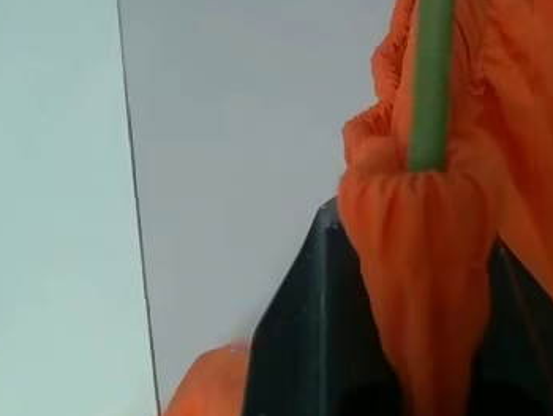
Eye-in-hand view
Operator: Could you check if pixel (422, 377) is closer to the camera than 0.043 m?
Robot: Nope.
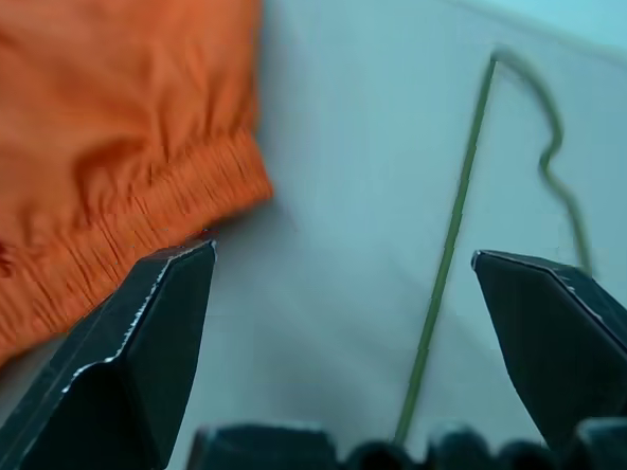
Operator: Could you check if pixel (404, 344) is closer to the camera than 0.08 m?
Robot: Nope.
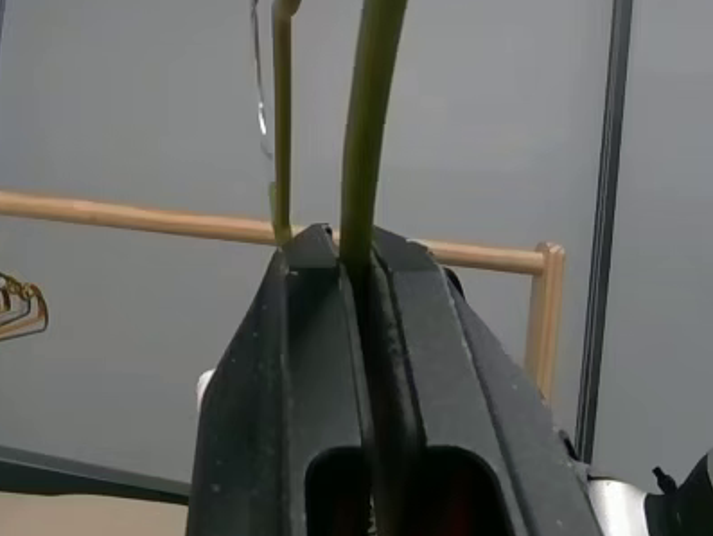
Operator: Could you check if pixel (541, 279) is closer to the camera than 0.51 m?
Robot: Nope.
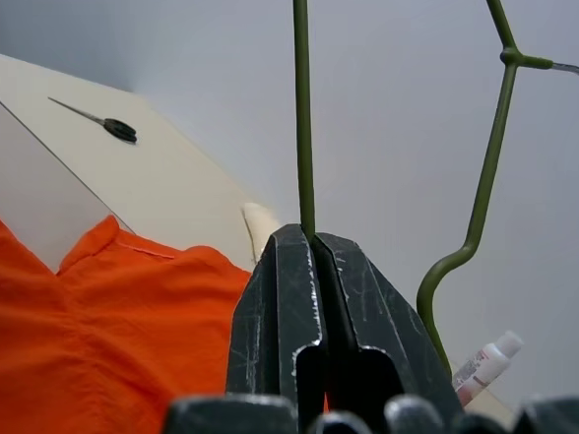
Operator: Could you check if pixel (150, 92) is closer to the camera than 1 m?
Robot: Yep.
